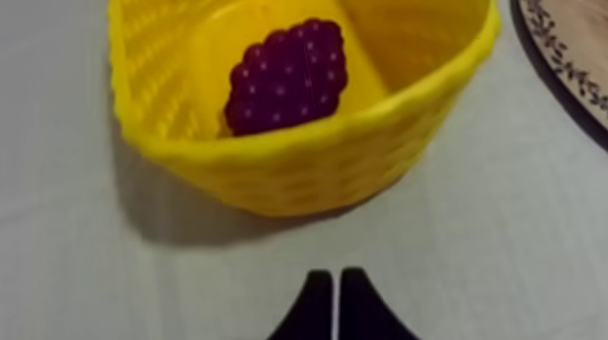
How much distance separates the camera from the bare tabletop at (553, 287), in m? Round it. 0.26
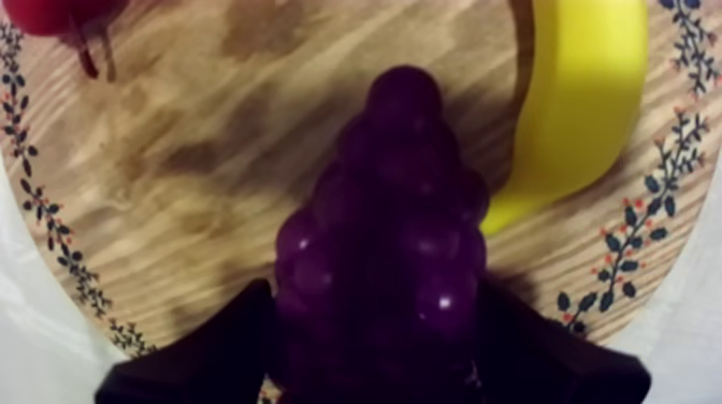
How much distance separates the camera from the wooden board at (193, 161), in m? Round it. 0.15
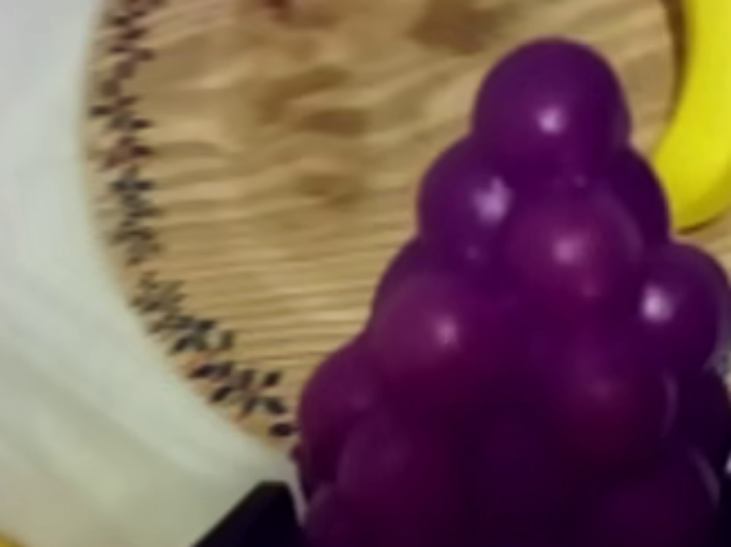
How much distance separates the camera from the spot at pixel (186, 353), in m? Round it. 0.34
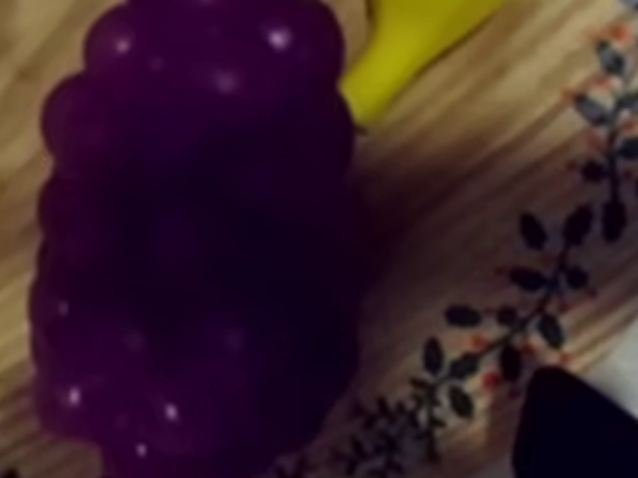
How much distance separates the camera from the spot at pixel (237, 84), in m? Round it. 0.13
